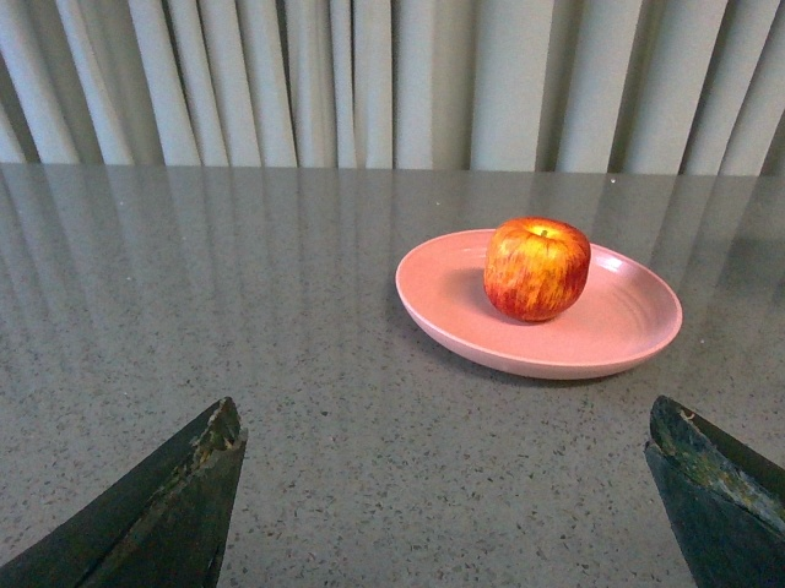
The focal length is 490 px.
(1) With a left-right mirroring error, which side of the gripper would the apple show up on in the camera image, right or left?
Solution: Left
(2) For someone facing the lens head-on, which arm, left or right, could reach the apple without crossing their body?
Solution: Left
